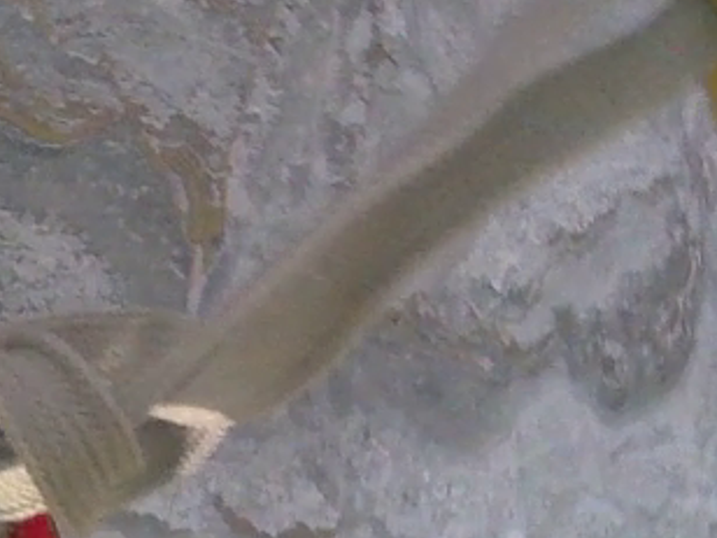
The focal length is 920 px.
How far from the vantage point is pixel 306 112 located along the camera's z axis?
23.7 centimetres

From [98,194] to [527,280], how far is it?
0.517 feet

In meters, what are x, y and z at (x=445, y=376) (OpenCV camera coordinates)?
(0.024, 0.031, 0.266)

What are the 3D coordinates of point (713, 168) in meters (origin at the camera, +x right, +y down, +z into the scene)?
(0.148, -0.041, 0.414)

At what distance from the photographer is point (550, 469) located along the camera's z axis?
0.300 meters

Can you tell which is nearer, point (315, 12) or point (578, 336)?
point (315, 12)

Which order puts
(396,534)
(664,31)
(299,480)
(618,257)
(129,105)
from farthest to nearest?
(618,257)
(396,534)
(299,480)
(129,105)
(664,31)

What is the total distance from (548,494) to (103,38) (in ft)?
0.643

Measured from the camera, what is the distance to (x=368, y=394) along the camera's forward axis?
24.2cm

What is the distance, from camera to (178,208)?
203 millimetres

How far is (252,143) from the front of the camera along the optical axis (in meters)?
0.222

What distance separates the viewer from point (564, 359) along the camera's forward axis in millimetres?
313

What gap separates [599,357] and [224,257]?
16.7 cm

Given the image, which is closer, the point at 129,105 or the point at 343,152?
the point at 129,105

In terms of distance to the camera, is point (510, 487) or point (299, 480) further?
point (510, 487)

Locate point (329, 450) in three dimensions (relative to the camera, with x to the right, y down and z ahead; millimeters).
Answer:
(-8, 46, 228)

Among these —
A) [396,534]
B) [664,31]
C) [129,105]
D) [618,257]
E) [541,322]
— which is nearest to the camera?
[664,31]

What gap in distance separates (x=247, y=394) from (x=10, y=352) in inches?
0.98

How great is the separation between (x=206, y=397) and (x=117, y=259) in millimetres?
103

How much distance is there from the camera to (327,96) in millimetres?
244

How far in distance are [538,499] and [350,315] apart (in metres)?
0.220

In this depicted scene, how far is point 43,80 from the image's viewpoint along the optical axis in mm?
182

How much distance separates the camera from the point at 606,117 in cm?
8.5
